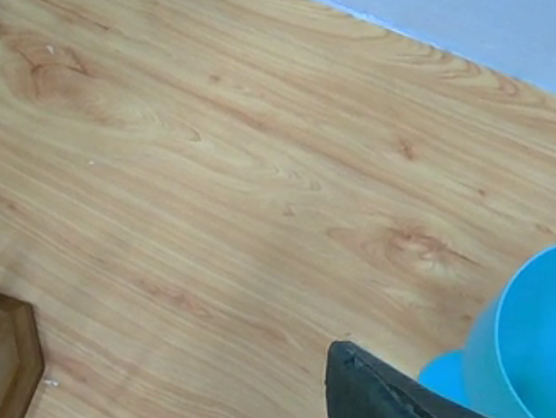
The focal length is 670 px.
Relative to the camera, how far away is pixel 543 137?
1.614 ft

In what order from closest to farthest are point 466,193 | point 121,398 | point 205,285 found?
1. point 121,398
2. point 205,285
3. point 466,193

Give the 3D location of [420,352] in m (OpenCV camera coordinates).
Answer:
(0.087, 0.089, 0.424)

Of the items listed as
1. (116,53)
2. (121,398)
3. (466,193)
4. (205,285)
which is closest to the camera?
(121,398)

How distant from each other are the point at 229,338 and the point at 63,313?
0.11 meters

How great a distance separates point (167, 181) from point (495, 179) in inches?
8.75

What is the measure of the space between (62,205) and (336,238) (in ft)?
0.64

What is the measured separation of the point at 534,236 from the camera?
0.46m

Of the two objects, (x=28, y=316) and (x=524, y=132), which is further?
(x=524, y=132)

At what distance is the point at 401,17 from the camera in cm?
51.8

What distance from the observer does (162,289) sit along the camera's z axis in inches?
17.20

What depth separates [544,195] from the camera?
0.47 metres

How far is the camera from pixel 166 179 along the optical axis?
473mm

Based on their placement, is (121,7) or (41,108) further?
(121,7)

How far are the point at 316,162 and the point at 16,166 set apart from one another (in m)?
0.22

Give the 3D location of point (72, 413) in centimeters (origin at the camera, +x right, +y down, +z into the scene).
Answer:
(-13.0, 13.0, 39.8)

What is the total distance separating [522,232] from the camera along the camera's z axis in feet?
1.51

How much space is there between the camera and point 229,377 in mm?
412

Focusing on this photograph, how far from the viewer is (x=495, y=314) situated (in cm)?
26.2

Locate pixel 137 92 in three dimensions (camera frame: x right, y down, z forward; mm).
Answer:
(-107, -88, 505)

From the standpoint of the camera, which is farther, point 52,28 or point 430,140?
point 52,28

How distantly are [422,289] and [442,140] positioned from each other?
0.11m

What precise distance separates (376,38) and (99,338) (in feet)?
0.99
